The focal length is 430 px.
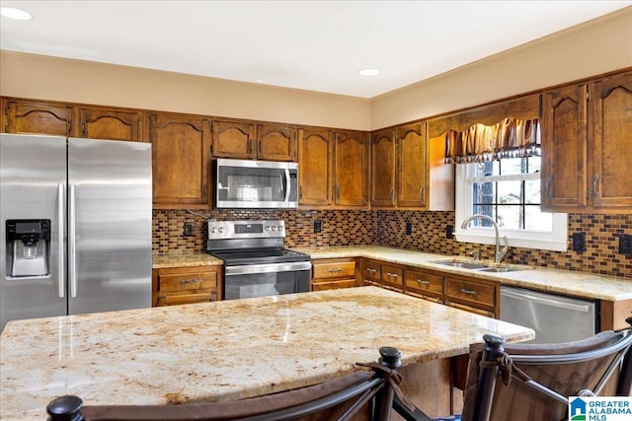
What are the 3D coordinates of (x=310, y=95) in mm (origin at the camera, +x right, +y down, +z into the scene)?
(-53, -1136, 4227)

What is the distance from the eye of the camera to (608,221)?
2.68 meters

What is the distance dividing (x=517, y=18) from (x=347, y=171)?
2.20 metres

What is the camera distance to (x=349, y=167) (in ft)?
14.5

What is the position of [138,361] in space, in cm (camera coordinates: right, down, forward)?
(-47, 40, 113)

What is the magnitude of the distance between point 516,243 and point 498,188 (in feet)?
1.77

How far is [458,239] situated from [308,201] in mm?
1430

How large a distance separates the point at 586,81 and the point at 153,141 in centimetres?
312

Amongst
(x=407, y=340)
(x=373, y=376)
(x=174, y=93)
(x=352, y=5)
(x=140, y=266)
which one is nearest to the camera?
(x=373, y=376)

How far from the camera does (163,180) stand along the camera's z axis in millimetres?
3561

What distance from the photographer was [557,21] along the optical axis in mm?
2531

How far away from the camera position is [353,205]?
14.5ft

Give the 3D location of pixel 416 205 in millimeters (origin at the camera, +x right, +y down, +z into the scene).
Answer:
(907, -45, 3893)

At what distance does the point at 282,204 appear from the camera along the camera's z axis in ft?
12.9

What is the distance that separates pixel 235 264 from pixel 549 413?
2714mm

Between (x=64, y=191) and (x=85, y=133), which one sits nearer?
(x=64, y=191)

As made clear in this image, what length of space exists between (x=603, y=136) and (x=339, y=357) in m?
2.20

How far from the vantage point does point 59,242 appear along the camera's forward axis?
2.76 m

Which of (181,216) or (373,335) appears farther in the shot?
(181,216)

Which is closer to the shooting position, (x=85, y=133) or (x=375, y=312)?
(x=375, y=312)

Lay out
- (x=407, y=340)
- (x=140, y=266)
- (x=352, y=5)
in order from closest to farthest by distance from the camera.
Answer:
(x=407, y=340), (x=352, y=5), (x=140, y=266)

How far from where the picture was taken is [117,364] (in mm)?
1107

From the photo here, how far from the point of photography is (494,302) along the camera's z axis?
8.96 ft
